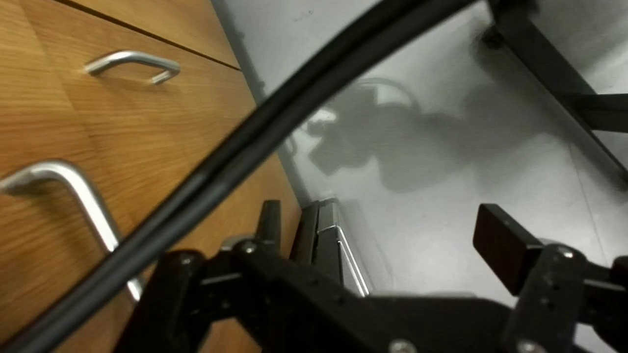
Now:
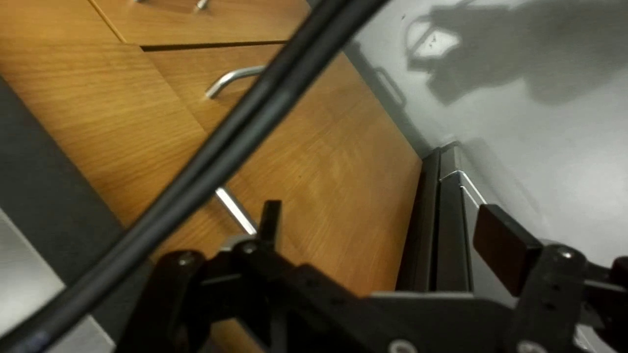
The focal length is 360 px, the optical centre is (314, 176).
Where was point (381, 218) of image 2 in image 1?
hidden
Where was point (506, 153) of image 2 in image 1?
[374, 218]
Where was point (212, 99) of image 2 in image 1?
[92, 75]
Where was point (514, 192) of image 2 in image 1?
[375, 255]
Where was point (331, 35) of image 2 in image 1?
moved
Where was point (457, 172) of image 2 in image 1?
[335, 227]
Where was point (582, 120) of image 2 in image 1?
[435, 201]
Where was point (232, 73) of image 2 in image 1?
[130, 53]
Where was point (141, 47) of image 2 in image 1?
out of view
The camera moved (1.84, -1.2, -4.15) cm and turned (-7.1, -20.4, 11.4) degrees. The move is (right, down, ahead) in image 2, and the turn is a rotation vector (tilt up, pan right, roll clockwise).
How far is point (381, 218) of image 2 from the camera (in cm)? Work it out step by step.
Match in image 1: hidden, so can't triangulate
Depth: about 49.7 cm
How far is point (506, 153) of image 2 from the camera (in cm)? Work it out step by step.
Match in image 1: (374, 218)
Lens distortion: small
Corrected for the turn = (374, 218) rotated by (7.1, 20.4, -11.4) degrees = (523, 147)
Disparity in x = 523 - 506 = 17 px
Pixels from centre = 523 - 314 = 209 px
Depth = (focal length * move right - pixels from centre * move ahead) / disparity = (360 * 1.84 - 209 * (-4.15)) / 17 = (662.4 - (-867.35)) / 17 = 1529.75 / 17 = 90.0 cm
